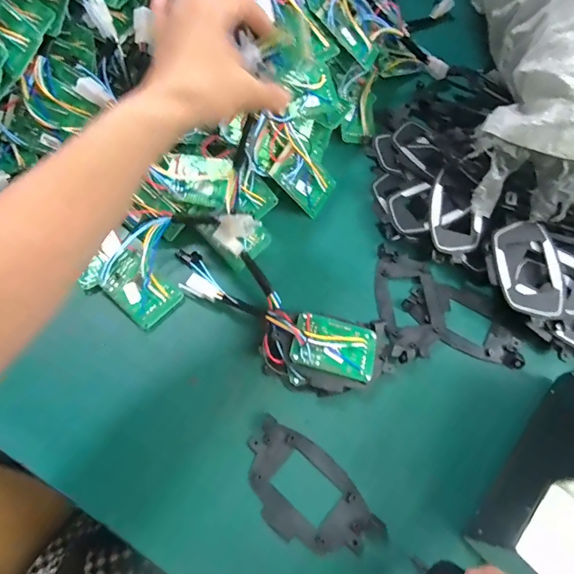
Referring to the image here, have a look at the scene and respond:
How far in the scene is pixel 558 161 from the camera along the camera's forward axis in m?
0.372

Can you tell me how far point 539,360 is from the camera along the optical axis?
15.66 inches

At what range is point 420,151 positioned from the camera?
47.5cm

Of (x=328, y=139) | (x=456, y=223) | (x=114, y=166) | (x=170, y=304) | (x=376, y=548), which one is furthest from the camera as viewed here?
(x=328, y=139)

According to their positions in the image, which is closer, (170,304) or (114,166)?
(114,166)

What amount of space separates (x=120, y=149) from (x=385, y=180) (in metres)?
0.306

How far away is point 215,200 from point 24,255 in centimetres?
19.9

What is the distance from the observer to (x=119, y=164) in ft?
0.830

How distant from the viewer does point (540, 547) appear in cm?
25.3

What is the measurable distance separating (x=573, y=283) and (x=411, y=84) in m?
0.354

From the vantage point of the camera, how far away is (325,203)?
451 mm

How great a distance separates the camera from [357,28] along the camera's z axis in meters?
0.460

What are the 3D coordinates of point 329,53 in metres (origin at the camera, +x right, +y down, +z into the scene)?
(0.047, -0.259, 0.443)

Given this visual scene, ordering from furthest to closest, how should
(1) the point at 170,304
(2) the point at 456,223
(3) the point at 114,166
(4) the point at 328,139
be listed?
1. (4) the point at 328,139
2. (2) the point at 456,223
3. (1) the point at 170,304
4. (3) the point at 114,166

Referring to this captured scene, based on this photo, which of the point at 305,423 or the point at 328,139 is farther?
the point at 328,139

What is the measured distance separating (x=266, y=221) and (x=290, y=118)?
0.104 m

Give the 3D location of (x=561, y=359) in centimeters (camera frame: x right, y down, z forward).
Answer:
(27.4, 7.2, 39.8)

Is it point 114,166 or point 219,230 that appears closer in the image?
point 114,166

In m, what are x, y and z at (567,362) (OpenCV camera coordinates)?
(0.278, 0.075, 0.395)

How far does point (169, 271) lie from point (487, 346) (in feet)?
1.078

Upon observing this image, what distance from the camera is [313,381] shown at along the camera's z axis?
1.140 feet

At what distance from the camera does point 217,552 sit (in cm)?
34.5

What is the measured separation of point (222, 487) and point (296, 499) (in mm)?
76
